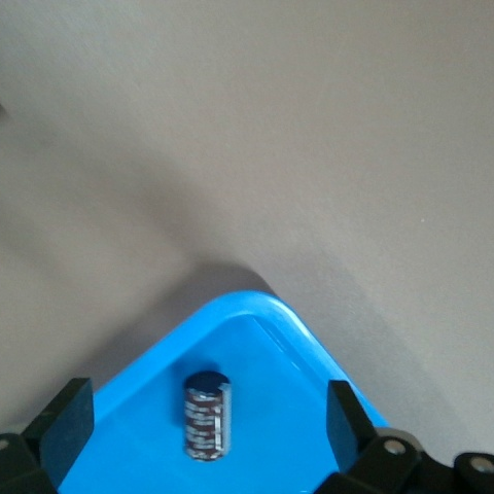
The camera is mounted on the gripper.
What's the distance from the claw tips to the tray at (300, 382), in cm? 12.1
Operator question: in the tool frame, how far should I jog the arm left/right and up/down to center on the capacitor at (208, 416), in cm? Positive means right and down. -0.5, 4.1
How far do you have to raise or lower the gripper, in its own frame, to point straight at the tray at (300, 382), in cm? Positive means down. 3.5
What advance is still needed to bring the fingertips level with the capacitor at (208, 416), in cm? 6.7
